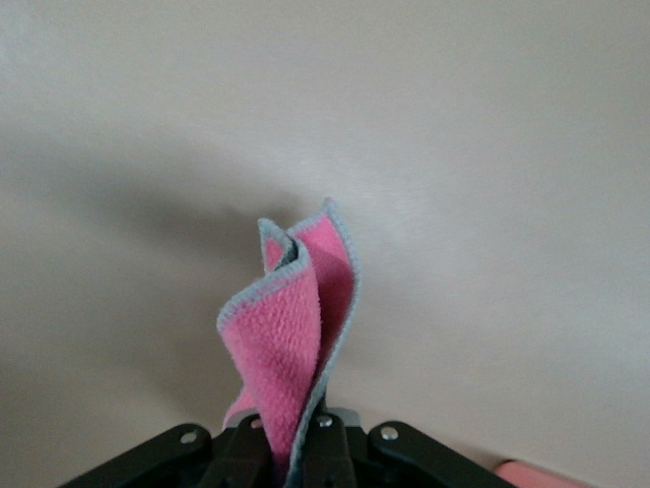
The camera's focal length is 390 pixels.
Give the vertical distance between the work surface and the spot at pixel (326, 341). around 9.0 cm
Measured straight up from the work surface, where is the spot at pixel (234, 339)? around 11.6 cm
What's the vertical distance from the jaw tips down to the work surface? around 7.7 cm
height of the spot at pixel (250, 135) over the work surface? around 0.0 cm
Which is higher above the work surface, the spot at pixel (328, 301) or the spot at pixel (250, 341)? the spot at pixel (250, 341)
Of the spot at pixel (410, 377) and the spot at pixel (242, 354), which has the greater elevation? the spot at pixel (242, 354)
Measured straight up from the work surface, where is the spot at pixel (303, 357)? around 10.8 cm
